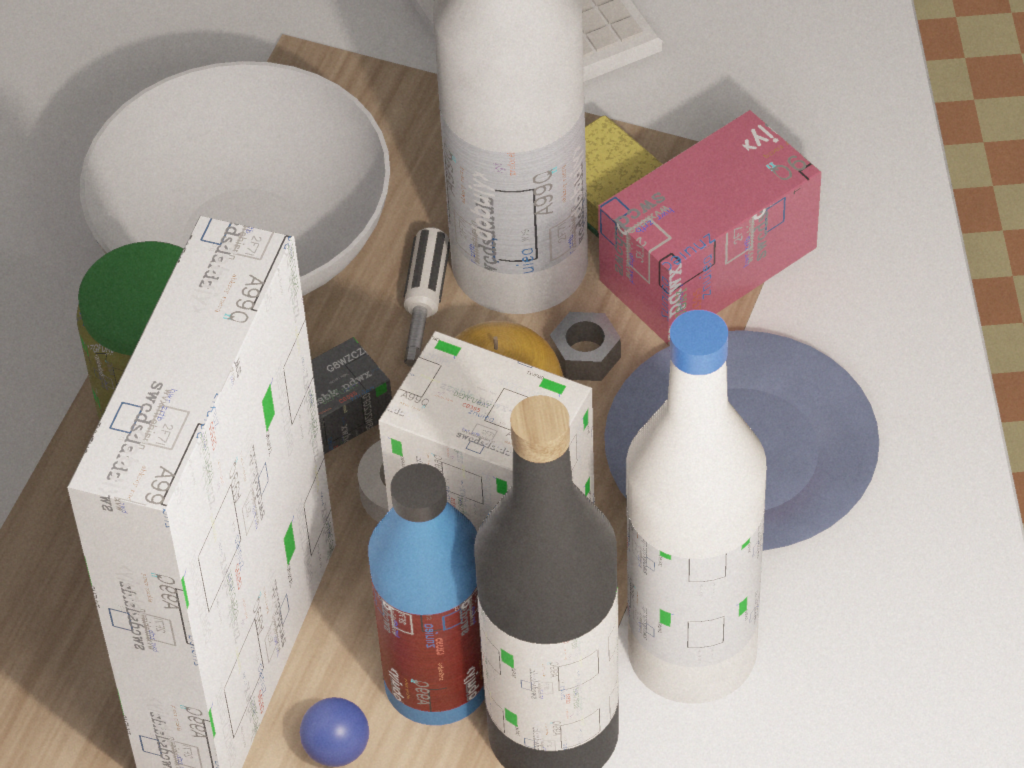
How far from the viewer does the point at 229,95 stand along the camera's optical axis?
2115 millimetres

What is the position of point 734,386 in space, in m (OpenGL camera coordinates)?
(0.138, -0.002, -2.004)

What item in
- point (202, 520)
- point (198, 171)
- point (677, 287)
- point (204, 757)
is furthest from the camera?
point (198, 171)

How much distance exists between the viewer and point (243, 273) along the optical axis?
5.577 ft

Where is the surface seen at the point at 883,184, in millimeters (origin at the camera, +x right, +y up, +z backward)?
(243, 131, -2109)

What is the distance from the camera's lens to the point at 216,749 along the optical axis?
1.794 meters

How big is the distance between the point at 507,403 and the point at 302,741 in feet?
0.761

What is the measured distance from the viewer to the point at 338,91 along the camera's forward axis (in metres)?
2.087

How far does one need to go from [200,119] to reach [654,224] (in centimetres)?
32.7

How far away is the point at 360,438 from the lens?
1.995 m

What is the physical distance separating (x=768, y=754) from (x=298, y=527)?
11.82 inches

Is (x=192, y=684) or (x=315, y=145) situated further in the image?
(x=315, y=145)

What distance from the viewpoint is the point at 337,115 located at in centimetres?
209.7

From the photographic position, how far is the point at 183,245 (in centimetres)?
208.9

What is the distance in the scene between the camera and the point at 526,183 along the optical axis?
1.950 metres

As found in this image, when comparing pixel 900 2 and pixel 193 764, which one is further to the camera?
pixel 900 2

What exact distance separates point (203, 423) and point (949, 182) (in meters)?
0.663

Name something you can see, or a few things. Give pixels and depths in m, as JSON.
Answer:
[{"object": "nut", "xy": [591, 332], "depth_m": 2.027}, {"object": "bottle", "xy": [548, 606], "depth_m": 1.692}]
